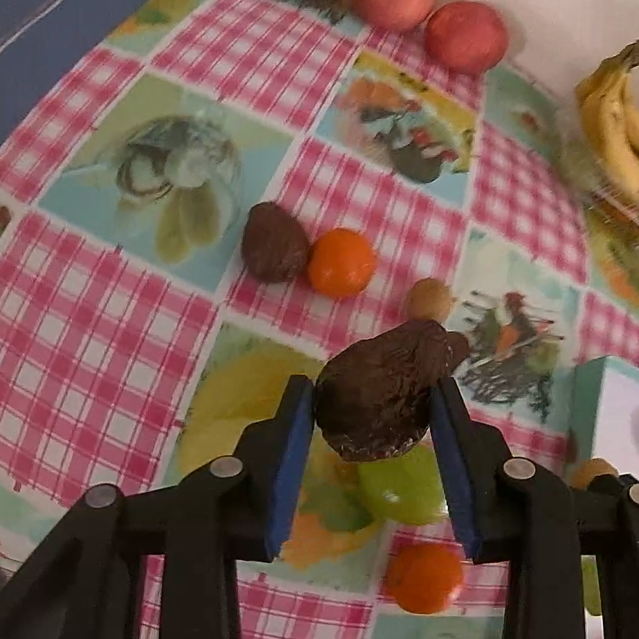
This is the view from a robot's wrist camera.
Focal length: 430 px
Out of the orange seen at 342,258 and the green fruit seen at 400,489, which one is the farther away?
I'd go with the orange.
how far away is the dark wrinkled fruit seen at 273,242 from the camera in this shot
Its depth is about 20 centimetres.
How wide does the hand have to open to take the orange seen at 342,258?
Around 3 centimetres, I'd say.
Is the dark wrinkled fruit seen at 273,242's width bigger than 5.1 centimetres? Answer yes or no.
no
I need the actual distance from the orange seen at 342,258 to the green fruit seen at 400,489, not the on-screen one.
approx 11 centimetres
